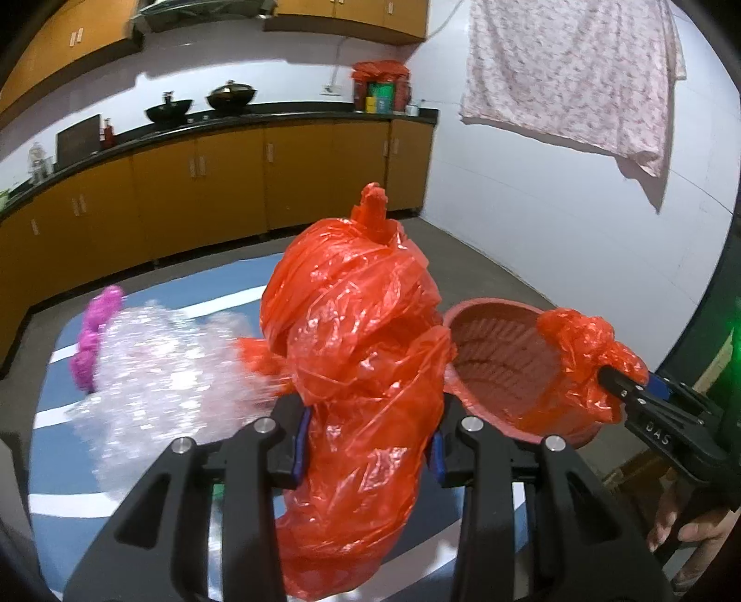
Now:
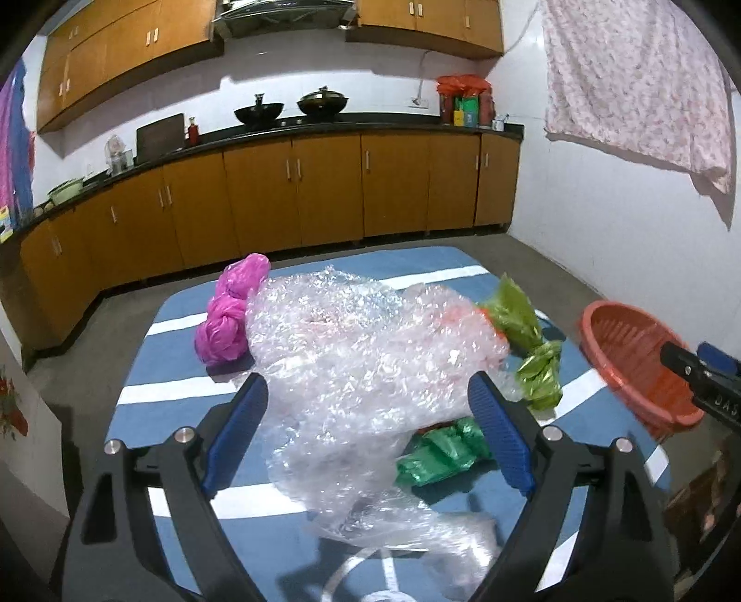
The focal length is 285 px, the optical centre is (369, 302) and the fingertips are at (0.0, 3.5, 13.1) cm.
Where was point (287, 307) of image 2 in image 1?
[120, 342]
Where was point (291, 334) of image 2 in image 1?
[120, 365]
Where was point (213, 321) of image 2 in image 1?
[78, 354]
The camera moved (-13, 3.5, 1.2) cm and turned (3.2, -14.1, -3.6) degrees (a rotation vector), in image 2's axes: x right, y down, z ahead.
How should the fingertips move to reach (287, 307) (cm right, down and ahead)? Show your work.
In image 1: (120, 342)
Lens distortion: too large to triangulate
Depth ≈ 23.8 cm
Right of the camera ≈ -7.0 cm
Down from the camera ≈ 0.4 cm
From the fingertips = (right, down, depth) - fingertips = (-7.0, 0.4, 23.8) - (0.0, 3.5, 13.1) = (-7.0, -3.1, 10.7) cm
Between the fingers? no
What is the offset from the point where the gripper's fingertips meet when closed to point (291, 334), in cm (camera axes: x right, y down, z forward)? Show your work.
In image 1: (120, 365)
Lens distortion: too large to triangulate
Depth ≈ 21.1 cm
Right of the camera ≈ -6.0 cm
Down from the camera ≈ 2.4 cm
From the fingertips = (right, down, depth) - fingertips = (-6.0, 2.4, 21.1) - (0.0, 3.5, 13.1) = (-6.0, -1.1, 8.0) cm
Between the fingers? no
